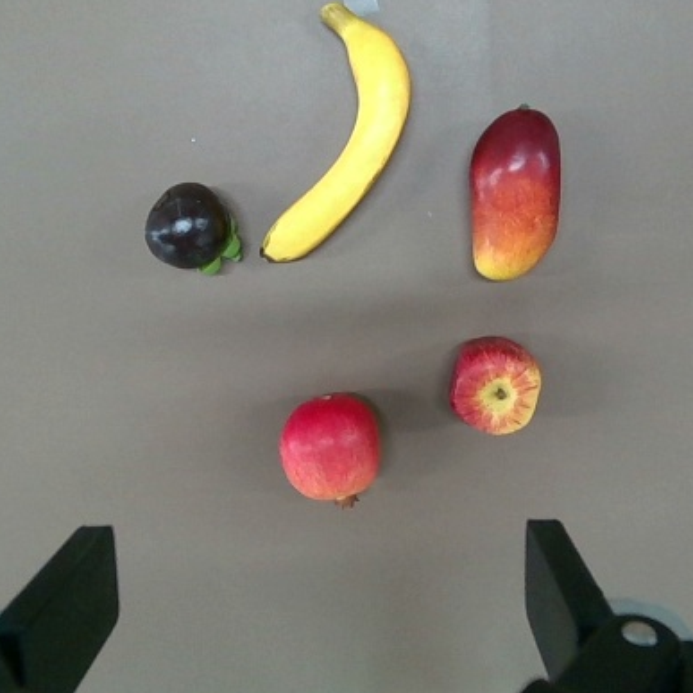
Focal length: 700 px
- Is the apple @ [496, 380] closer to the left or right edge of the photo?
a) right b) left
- a)
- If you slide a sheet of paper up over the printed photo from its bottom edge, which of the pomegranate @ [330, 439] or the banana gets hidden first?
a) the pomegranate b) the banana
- a)
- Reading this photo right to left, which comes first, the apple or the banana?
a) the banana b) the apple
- b)
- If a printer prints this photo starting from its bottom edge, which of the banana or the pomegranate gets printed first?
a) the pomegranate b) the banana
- a)
